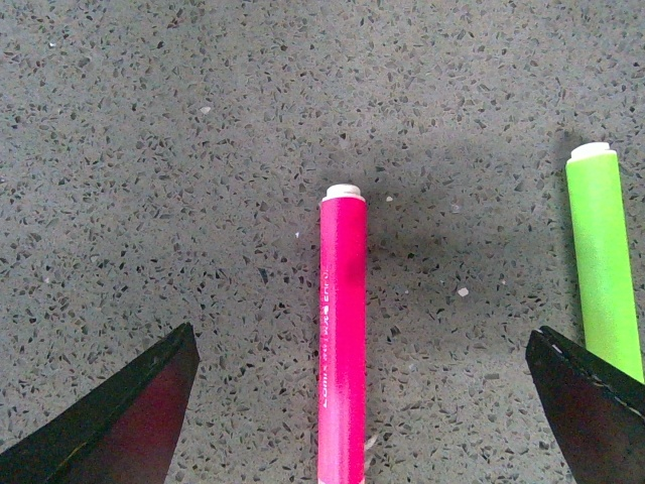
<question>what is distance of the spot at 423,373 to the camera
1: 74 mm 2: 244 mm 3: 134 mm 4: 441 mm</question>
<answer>3</answer>
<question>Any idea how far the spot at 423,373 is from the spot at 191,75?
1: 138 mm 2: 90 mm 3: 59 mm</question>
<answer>1</answer>
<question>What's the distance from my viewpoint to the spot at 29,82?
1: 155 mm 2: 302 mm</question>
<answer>1</answer>
